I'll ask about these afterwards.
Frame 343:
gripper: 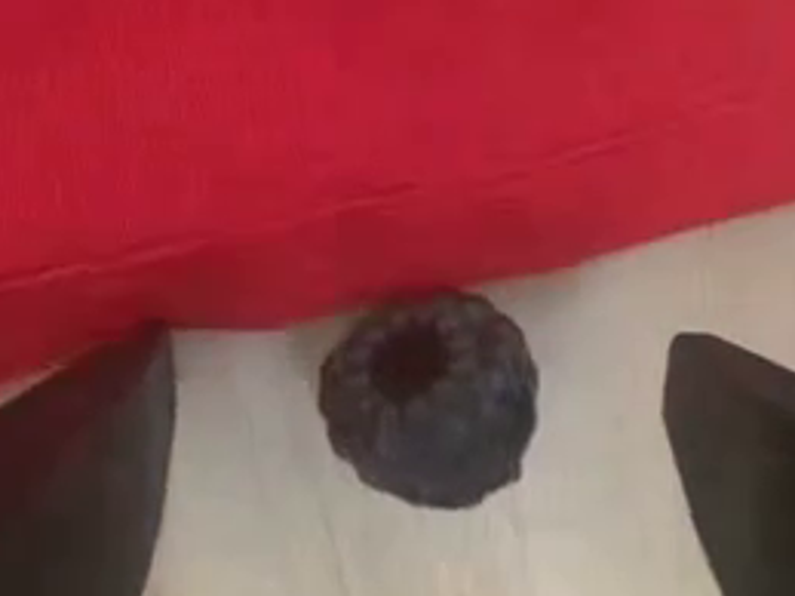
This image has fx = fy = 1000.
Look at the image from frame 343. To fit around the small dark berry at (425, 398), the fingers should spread 0.023 meters.
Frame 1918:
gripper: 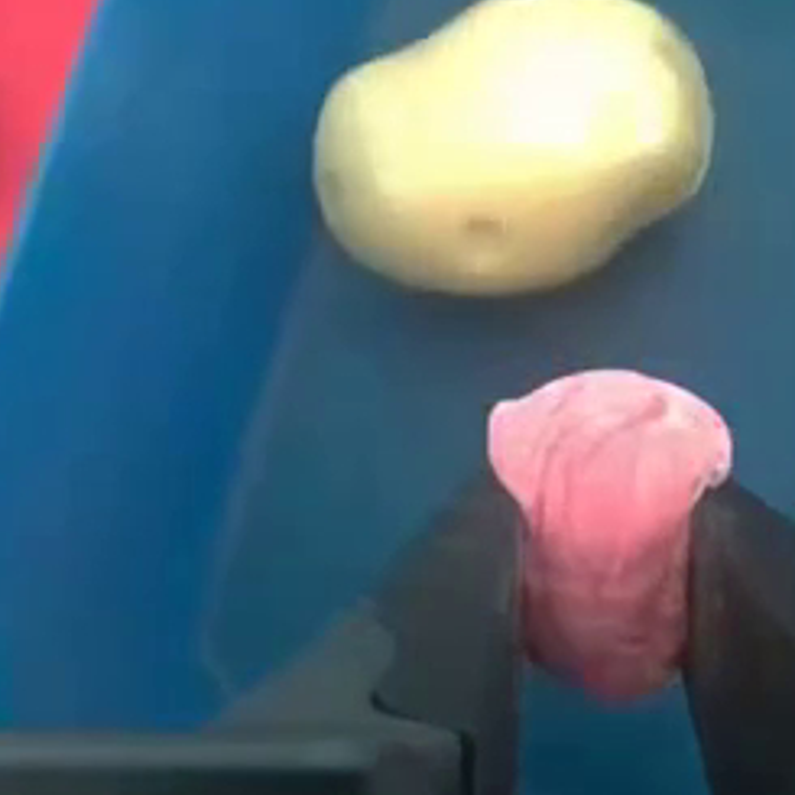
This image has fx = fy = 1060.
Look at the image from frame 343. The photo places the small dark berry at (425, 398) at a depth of 0.101 meters.
